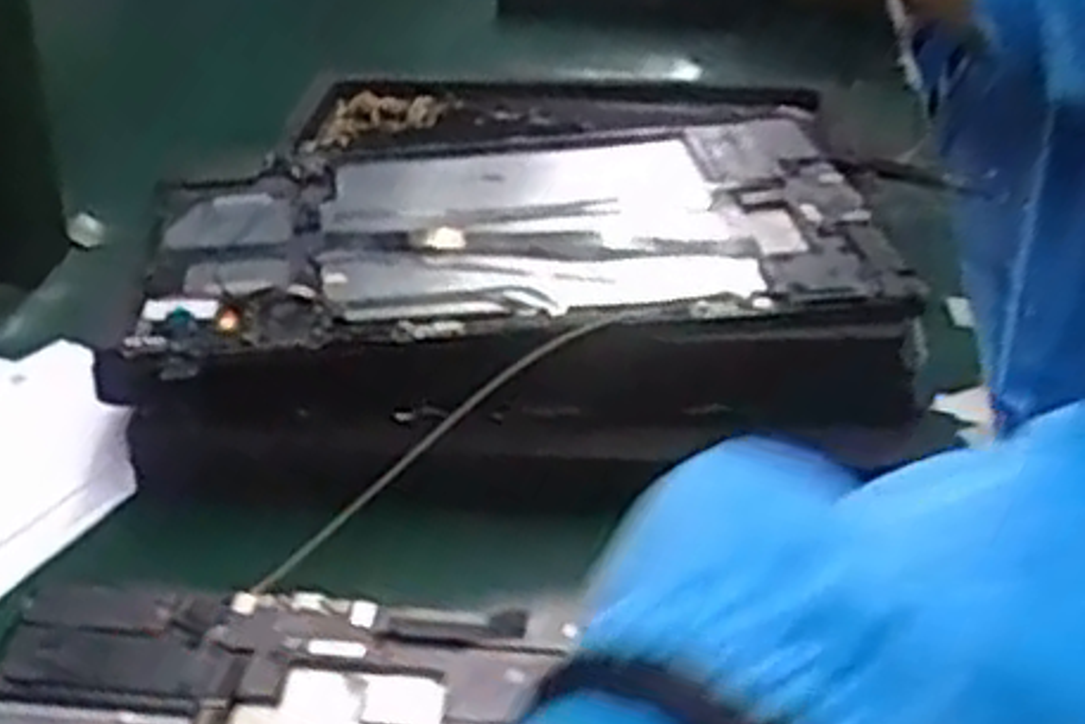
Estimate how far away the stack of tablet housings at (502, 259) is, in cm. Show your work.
Endpoints: (96, 352), (924, 347)
Real size: about 29.1 cm
Apparent size = sqrt((924 - 96)^2 + (352 - 347)^2) = 828 px
Focal length: about 1500 px
Distance from the camera = focal length * real size / apparent size = 1500 * 29.1 / 828 = 52.7 cm
